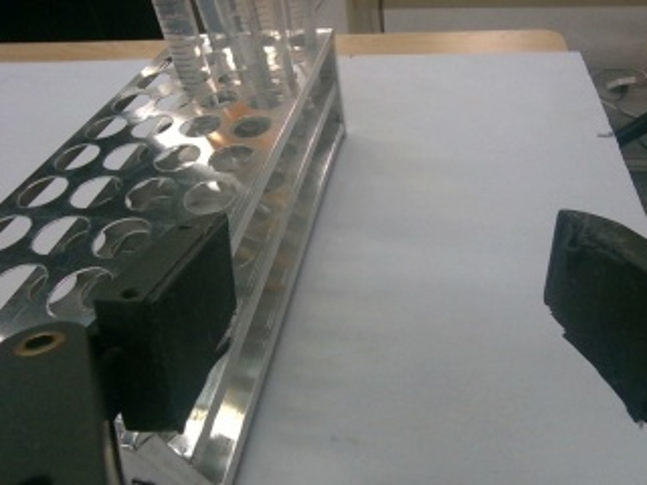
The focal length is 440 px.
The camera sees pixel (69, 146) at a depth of 21 cm.
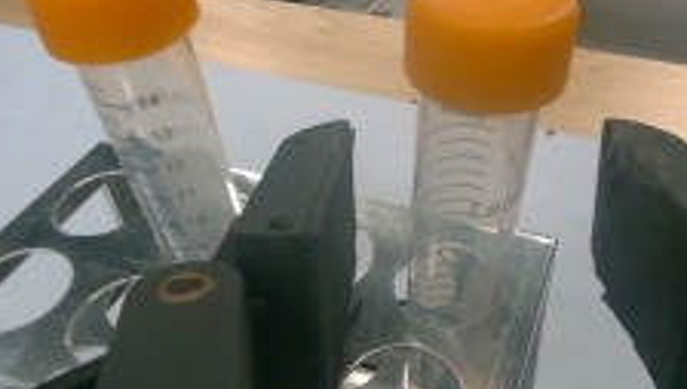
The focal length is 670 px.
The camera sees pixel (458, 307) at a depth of 11 cm.
